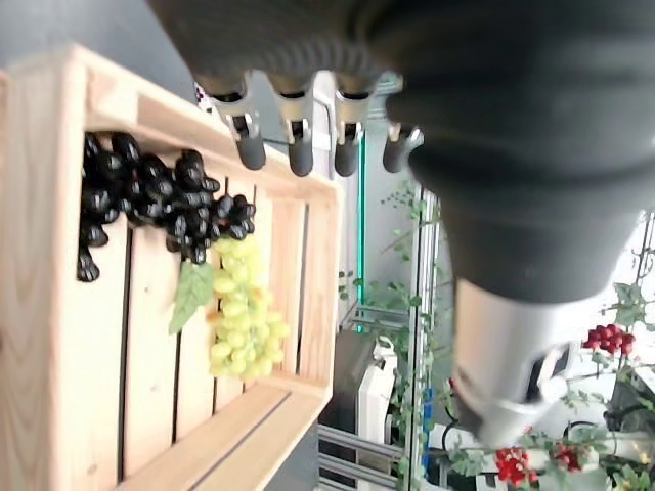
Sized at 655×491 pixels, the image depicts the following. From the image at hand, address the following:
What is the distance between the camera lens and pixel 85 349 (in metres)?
0.244

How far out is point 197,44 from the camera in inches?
3.03

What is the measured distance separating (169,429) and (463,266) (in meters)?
0.349

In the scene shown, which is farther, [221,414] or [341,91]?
[221,414]

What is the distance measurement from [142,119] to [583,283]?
0.247 m

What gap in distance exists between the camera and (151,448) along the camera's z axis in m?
0.301

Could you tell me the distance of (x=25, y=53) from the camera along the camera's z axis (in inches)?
8.47

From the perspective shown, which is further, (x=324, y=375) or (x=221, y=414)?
(x=324, y=375)

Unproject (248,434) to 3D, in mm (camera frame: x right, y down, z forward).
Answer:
(-92, 185, 349)

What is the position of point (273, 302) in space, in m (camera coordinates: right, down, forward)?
(-0.084, 0.055, 0.453)

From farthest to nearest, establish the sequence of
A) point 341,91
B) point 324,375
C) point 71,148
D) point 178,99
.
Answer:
point 324,375
point 178,99
point 71,148
point 341,91

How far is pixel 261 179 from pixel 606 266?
35.6 centimetres

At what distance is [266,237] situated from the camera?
0.440 m

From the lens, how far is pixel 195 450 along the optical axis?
32.1 centimetres

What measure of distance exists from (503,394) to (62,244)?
0.669 feet

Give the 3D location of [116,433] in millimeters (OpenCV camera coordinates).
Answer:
(-181, 141, 269)

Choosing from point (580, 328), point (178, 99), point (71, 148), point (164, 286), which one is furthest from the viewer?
point (164, 286)

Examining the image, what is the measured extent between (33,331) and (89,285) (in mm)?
77

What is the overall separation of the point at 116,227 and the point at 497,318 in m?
0.282

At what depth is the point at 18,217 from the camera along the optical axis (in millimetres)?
174

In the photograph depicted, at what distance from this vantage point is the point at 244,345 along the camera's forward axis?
0.371 meters

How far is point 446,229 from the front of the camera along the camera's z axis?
0.072 metres

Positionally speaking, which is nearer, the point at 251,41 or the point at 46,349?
the point at 251,41
